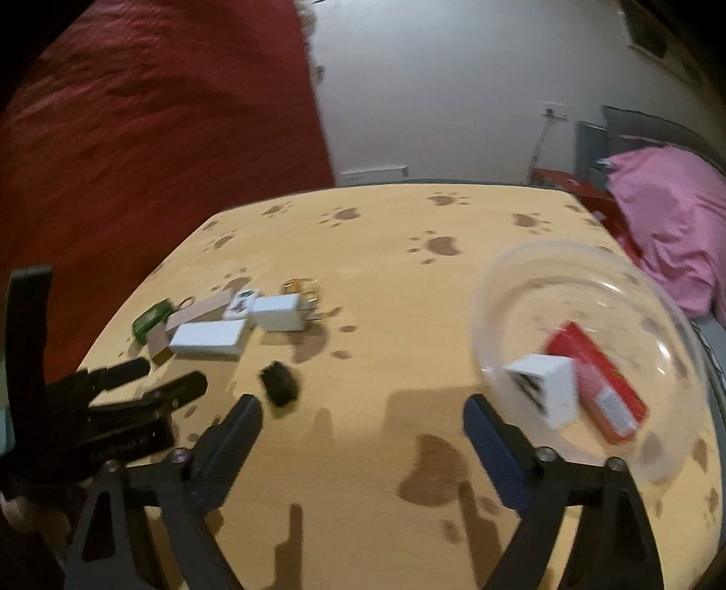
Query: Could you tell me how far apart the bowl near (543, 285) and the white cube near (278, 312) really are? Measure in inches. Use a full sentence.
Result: Between the bowl near (543, 285) and the white cube near (278, 312), the distance is 9.6 inches.
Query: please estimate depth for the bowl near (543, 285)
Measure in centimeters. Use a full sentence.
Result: The range from the camera to the bowl near (543, 285) is 22.8 centimeters.
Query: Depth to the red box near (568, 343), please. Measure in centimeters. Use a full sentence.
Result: The red box near (568, 343) sits 14.8 centimeters from the camera.
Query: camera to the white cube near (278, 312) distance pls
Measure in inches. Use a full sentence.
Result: In camera coordinates, the white cube near (278, 312) has a depth of 8.7 inches.
